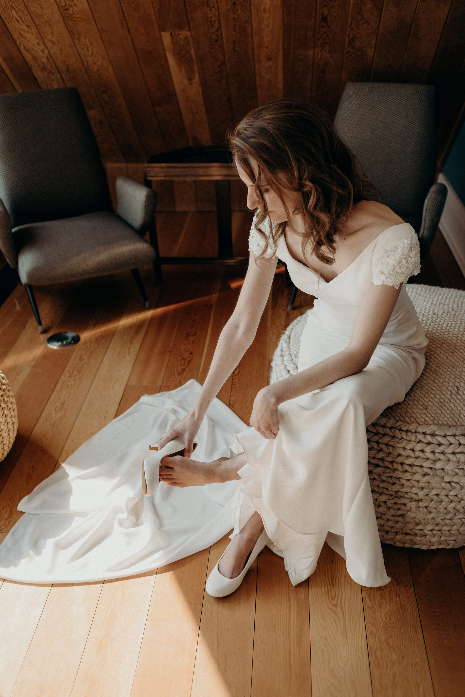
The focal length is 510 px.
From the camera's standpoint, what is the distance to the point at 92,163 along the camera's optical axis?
2.71 metres

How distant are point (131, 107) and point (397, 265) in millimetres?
2360

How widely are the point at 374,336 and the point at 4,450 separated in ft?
4.13

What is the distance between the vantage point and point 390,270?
1.21 metres

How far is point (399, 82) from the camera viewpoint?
263 cm

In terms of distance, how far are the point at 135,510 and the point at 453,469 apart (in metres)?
0.93

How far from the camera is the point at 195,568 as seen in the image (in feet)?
4.70

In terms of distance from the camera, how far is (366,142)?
2.50 meters

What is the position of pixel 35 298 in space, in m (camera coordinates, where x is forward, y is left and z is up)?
(2.57, 1.00, 0.26)

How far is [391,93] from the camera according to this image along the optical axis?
2.43 meters

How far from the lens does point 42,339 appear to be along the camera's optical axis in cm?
238

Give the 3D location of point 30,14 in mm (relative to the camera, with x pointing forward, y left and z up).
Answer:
(2430, 972, 1601)

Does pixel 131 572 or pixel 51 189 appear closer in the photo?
pixel 131 572

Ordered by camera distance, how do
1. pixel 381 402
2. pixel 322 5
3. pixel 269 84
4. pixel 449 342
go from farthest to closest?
1. pixel 269 84
2. pixel 322 5
3. pixel 449 342
4. pixel 381 402

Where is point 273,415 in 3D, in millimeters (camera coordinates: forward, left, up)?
(1180, -94, -157)

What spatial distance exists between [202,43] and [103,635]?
2543mm

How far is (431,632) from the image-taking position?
1270 millimetres

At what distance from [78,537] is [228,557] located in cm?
46

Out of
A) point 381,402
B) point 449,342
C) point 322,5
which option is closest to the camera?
point 381,402

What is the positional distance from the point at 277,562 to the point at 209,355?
1.02 m

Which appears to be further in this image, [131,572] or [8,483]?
[8,483]

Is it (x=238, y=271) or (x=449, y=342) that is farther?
(x=238, y=271)

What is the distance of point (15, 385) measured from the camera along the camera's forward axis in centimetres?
212
